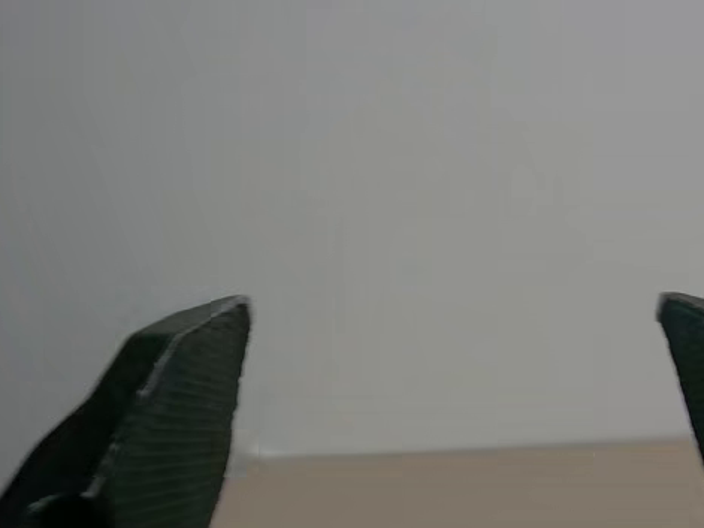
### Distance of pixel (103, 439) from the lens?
2.4 in

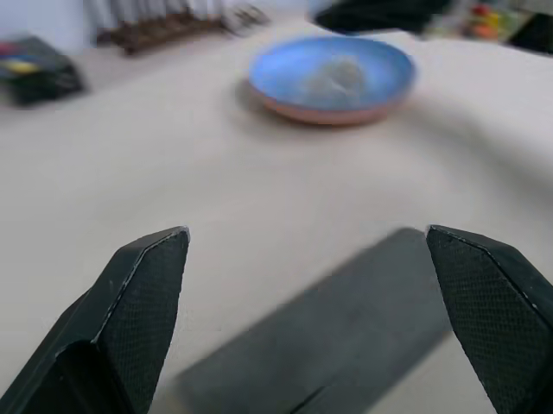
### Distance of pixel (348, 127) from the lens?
13.8 in

